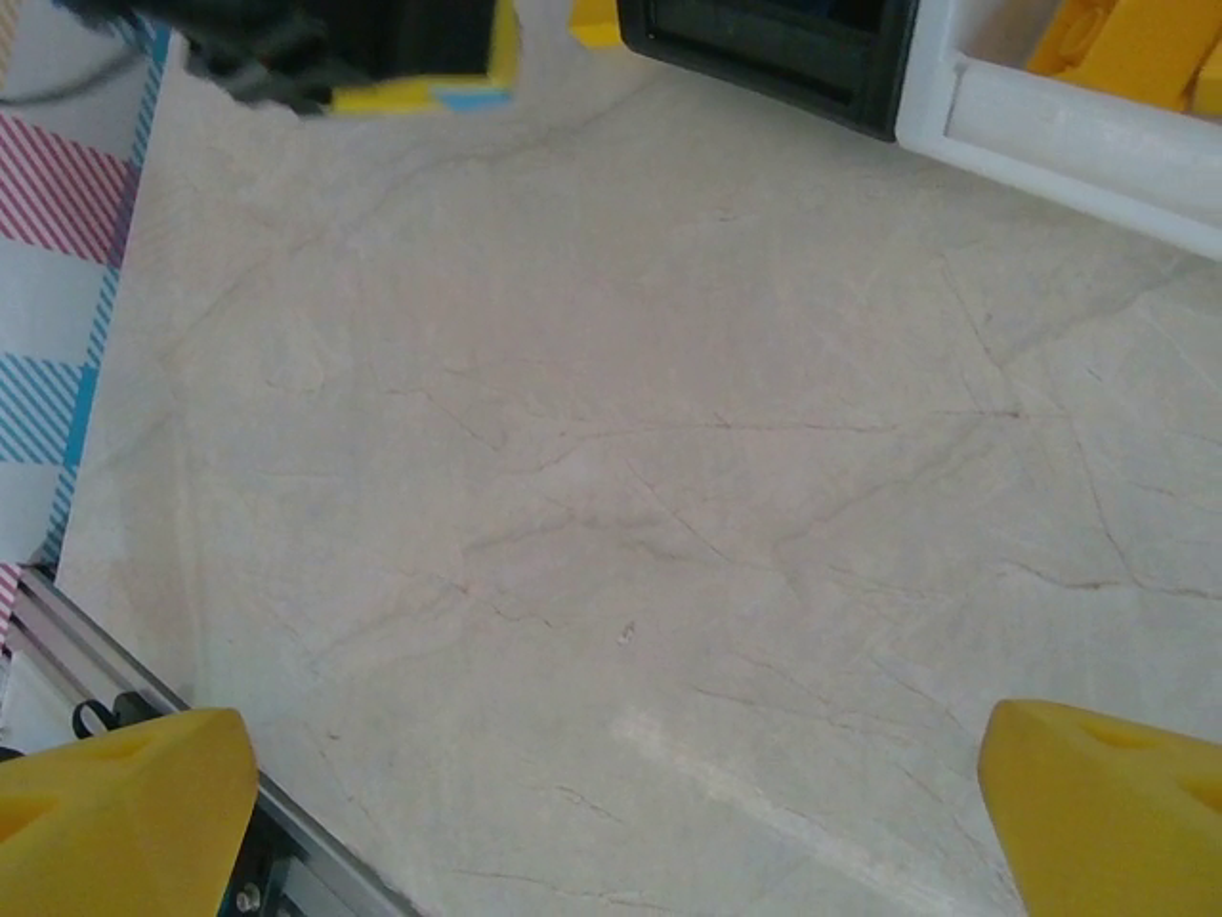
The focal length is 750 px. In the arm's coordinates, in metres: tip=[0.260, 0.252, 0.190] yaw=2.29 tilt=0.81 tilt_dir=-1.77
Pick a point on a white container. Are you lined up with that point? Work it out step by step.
White container: at (1138, 167)
Where the gripper would land if lowered straight down: (907, 640)
Offset right in the picture ≈ 0.071 m
Offset up in the picture ≈ 0.117 m
Picture right, in the arm's axes = (cos(yaw), sin(yaw)) = (cos(2.29), sin(2.29)) = (-0.659, 0.752)
Picture up, in the arm's axes = (-sin(yaw), cos(yaw)) = (-0.752, -0.659)
Move = offset right × picture right + offset up × picture up = 0.071 × (-0.659, 0.752) + 0.117 × (-0.752, -0.659) = (-0.135, -0.024) m
New position = tip + move = (0.260, 0.252) + (-0.135, -0.024) = (0.125, 0.228) m
Length of the move = √((-0.135)² + (-0.024)²) = 0.137 m
Lined up (within 0.02 m)? 0.137 ≥ 0.02, so no
